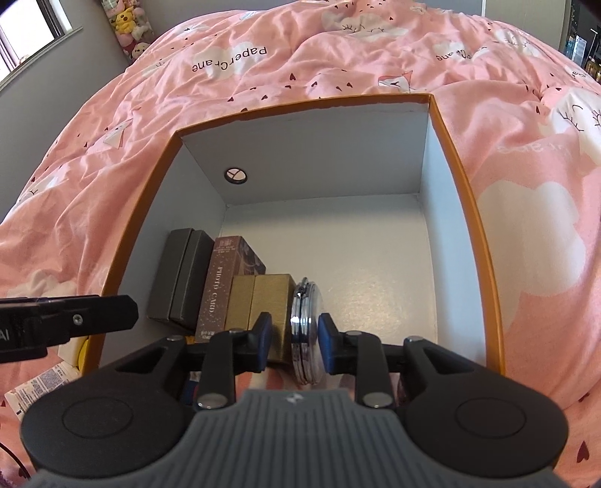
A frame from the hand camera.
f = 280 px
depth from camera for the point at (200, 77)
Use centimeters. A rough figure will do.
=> 48 cm
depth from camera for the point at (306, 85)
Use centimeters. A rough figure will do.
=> 38 cm
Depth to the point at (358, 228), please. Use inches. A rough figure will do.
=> 10 in
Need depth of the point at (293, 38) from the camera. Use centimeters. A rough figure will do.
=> 49 cm
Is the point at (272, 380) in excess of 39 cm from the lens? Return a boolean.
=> false
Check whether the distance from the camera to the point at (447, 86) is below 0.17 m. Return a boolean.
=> false
